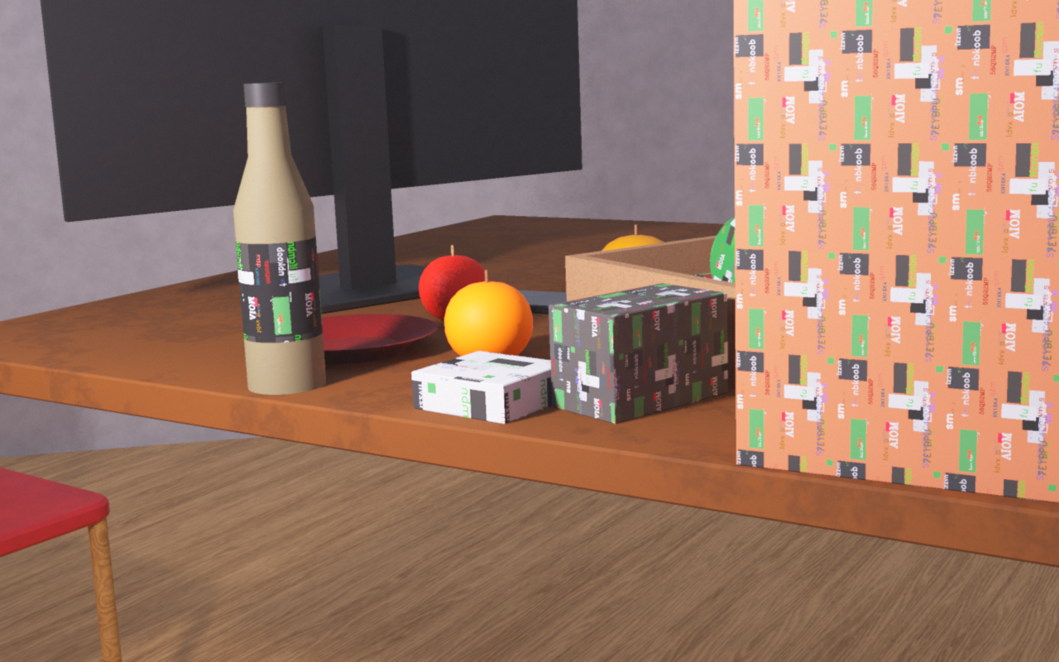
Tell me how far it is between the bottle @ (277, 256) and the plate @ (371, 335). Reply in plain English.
The bottle @ (277, 256) and the plate @ (371, 335) are 8.4 in apart.

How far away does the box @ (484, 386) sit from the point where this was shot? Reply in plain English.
From the look of it, the box @ (484, 386) is 35.6 in from the camera.

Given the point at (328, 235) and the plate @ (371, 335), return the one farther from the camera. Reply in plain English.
Ranking the point at (328, 235) and the plate @ (371, 335) by depth, the farther comes out as the point at (328, 235).

